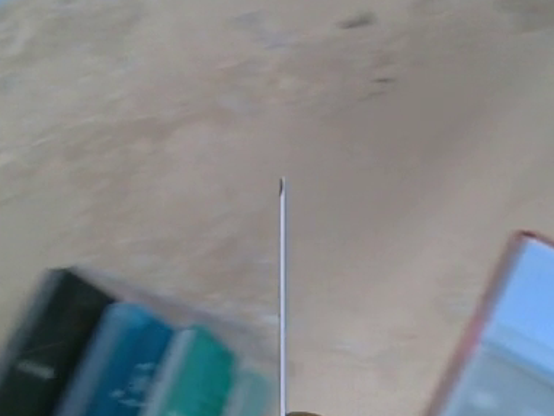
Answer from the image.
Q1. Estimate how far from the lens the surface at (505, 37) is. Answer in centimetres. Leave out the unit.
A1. 47.2

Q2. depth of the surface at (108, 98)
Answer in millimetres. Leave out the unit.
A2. 447

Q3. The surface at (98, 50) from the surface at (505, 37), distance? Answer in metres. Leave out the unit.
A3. 0.339

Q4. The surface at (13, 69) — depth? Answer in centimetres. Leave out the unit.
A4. 47.2

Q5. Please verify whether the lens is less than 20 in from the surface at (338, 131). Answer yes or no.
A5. yes

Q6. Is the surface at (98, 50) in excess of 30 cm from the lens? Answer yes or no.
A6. yes

